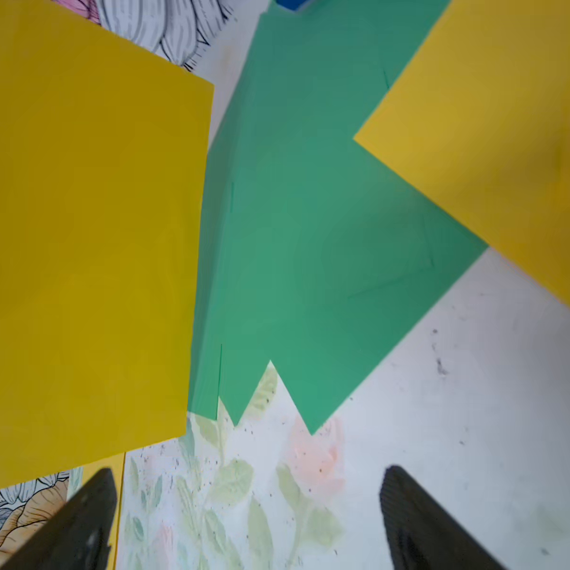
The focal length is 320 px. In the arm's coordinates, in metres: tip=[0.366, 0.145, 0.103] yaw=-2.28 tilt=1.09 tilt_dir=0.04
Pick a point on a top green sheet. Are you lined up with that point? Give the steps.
Top green sheet: pixel (330, 254)
Where the gripper would land if lowered vertically: (411, 444)
Gap right in the image ≈ -0.038 m
Gap up in the image ≈ 0.102 m
Image right, in the arm's axes = (cos(yaw), sin(yaw)) = (cos(-2.28), sin(-2.28)) = (-0.651, -0.759)
Image up, in the arm's axes = (-sin(yaw), cos(yaw)) = (0.759, -0.651)
Move = gap right × image right + gap up × image up = -0.038 × (-0.651, -0.759) + 0.102 × (0.759, -0.651) = (0.102, -0.038) m
Goal = tip + move = (0.366, 0.145) + (0.102, -0.038) = (0.468, 0.107) m
Length of the move = √(0.102² + (-0.038)²) = 0.109 m
Lined up (within 0.02 m)? 0.109 ≥ 0.02, so no
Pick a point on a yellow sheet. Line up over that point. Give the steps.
Yellow sheet: pixel (17, 135)
Where the gripper would land if lowered vertically: (411, 444)
Gap right in the image ≈ -0.141 m
Gap up in the image ≈ 0.165 m
Image right, in the arm's axes = (cos(yaw), sin(yaw)) = (cos(-2.28), sin(-2.28)) = (-0.651, -0.759)
Image up, in the arm's axes = (-sin(yaw), cos(yaw)) = (0.759, -0.651)
Move = gap right × image right + gap up × image up = -0.141 × (-0.651, -0.759) + 0.165 × (0.759, -0.651) = (0.217, 0.000) m
Goal = tip + move = (0.366, 0.145) + (0.217, 0.000) = (0.583, 0.145) m
Length of the move = √(0.217² + 0.000²) = 0.217 m
Lined up before the move (within 0.02 m)? 0.217 ≥ 0.02, so no
